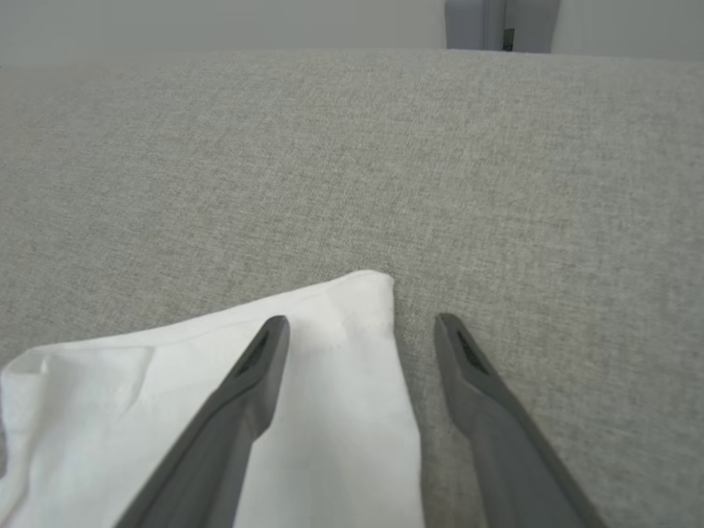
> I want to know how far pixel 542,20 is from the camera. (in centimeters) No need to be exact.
Around 35 centimeters.
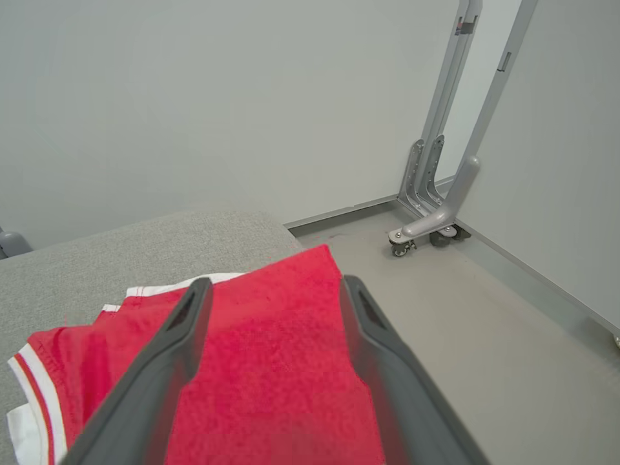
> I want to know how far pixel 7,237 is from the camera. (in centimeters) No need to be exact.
Around 52 centimeters.
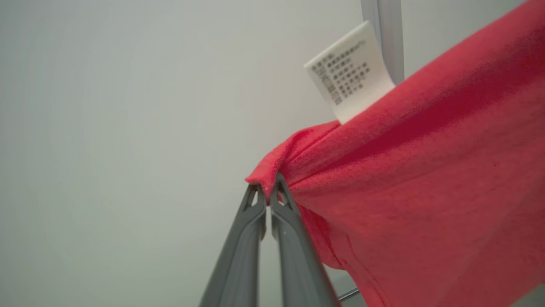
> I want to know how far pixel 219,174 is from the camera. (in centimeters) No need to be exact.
Around 32 centimeters.
